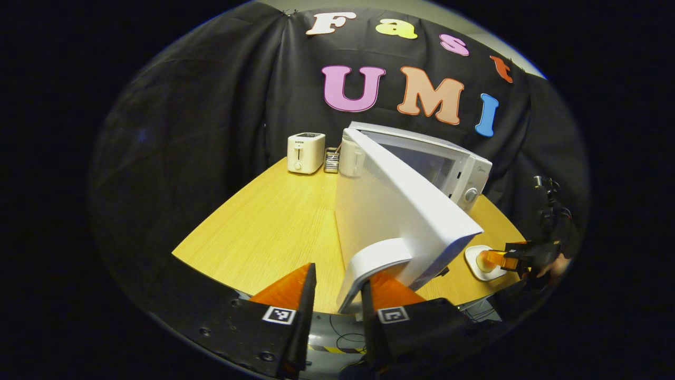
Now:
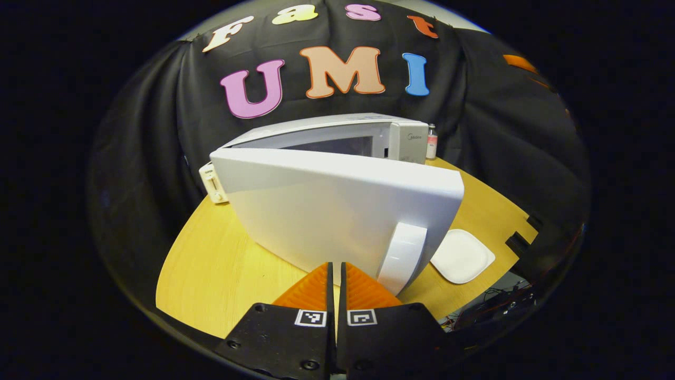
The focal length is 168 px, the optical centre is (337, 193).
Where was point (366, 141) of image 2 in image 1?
[447, 162]
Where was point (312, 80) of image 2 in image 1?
[405, 97]
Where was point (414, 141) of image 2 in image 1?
[480, 172]
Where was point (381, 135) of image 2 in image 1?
[460, 161]
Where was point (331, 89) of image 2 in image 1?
[418, 110]
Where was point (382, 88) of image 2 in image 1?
[457, 121]
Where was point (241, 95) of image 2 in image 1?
[339, 88]
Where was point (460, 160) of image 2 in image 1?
[499, 202]
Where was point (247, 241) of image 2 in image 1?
[326, 211]
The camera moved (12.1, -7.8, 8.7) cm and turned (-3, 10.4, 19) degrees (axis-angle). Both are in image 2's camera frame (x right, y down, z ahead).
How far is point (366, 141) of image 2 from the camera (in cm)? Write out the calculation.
In image 1: (447, 162)
Lens distortion: too large to triangulate
Depth by eye ≈ 33.3 cm
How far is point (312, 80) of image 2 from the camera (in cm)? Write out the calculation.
In image 1: (405, 97)
Lens distortion: too large to triangulate
Depth by eye ≈ 54.3 cm
